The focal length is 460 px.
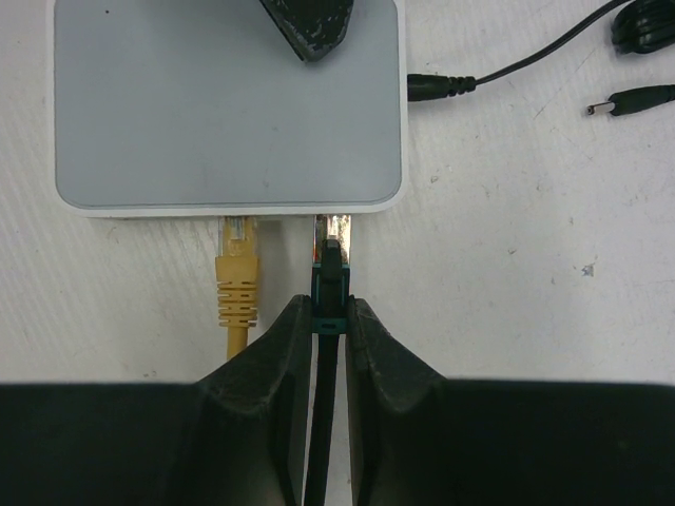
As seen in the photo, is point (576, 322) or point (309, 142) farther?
point (576, 322)

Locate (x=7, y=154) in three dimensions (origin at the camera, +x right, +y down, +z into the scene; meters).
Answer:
(-0.113, -0.034, 0.155)

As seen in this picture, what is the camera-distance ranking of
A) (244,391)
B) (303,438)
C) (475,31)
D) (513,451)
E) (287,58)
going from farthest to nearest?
(475,31)
(287,58)
(303,438)
(244,391)
(513,451)

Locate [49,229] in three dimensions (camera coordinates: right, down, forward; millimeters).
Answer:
(-101, -8, 159)

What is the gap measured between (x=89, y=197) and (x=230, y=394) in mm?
87

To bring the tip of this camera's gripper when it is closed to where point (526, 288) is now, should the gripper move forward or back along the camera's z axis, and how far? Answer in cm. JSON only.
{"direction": "forward", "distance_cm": 2.2}

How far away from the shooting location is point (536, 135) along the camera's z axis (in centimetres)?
16.4

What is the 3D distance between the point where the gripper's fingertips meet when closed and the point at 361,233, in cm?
3.2

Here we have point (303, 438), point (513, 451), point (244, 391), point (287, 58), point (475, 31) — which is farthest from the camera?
point (475, 31)

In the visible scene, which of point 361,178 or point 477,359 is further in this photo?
point 477,359

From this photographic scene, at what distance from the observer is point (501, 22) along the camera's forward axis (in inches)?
6.23

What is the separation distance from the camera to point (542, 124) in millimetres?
164

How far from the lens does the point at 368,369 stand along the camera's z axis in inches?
3.43

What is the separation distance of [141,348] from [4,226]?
0.063 m

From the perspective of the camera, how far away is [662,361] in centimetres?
17.9

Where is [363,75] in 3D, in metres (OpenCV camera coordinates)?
(0.007, -0.050, 0.129)

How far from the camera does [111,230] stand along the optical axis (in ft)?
0.525

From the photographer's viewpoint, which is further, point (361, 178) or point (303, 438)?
point (361, 178)

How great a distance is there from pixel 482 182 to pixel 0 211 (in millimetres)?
170

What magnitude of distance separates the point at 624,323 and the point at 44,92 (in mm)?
226

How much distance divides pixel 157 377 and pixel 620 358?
0.177 meters

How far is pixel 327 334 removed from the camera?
0.454 feet

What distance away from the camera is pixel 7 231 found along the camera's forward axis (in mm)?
158

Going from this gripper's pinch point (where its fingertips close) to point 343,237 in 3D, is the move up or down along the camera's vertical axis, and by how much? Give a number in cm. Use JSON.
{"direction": "up", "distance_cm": 2.3}

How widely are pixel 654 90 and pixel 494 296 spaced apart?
9.2 cm

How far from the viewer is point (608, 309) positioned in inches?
6.87

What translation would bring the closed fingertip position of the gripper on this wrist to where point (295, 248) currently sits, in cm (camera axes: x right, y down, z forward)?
(-1.2, -2.0, 1.5)
